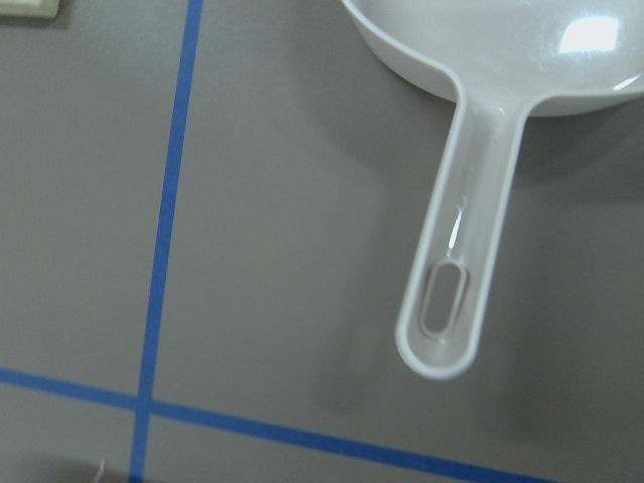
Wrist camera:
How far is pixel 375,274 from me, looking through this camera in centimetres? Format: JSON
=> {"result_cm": 28.4}
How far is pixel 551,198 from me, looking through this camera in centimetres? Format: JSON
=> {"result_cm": 27.0}
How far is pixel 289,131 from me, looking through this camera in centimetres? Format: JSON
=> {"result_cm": 29.7}
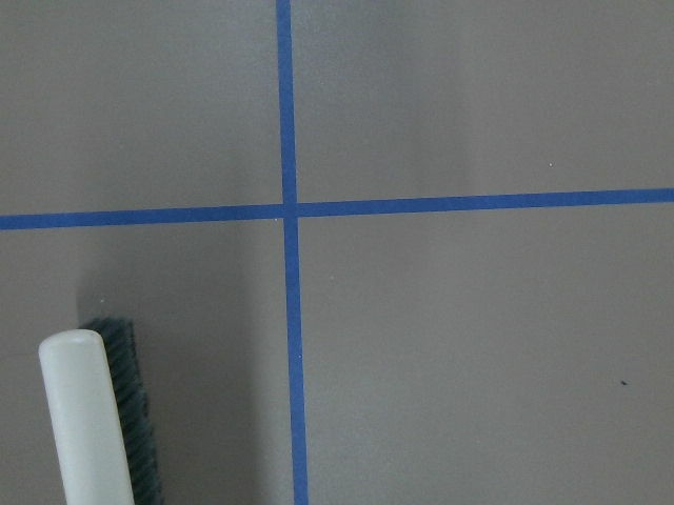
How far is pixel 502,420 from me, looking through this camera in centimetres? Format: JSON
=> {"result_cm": 34.0}
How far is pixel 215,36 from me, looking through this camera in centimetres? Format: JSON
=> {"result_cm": 33.6}
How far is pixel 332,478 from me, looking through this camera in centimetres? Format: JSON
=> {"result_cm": 33.8}
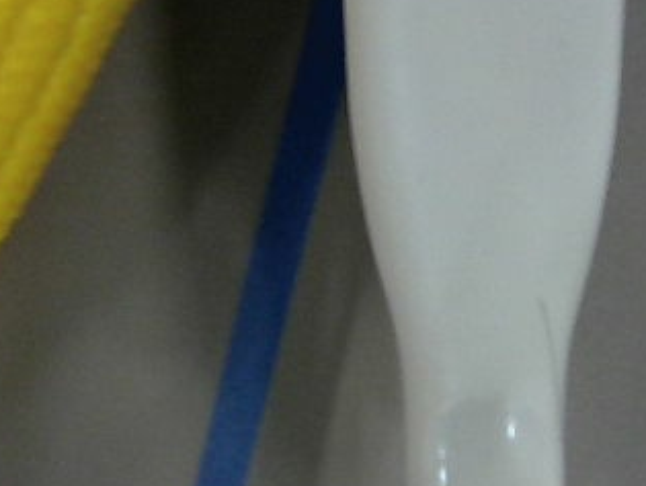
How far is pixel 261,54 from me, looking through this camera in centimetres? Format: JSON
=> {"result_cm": 18.3}
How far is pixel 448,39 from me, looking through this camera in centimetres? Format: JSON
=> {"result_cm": 11.5}
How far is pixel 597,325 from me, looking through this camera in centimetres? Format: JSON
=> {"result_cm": 20.1}
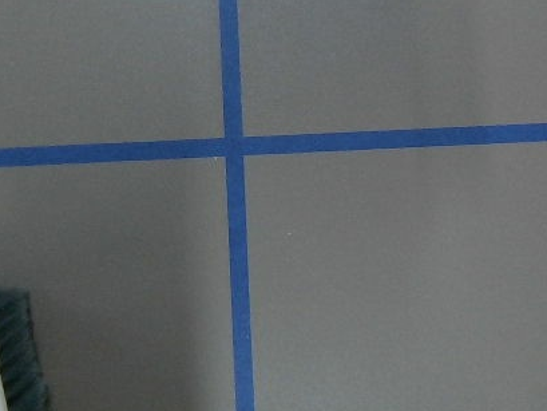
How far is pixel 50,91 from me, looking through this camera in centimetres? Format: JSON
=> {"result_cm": 33.6}
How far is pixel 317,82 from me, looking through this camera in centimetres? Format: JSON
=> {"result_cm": 33.0}
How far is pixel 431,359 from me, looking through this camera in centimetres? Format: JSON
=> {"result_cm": 32.6}
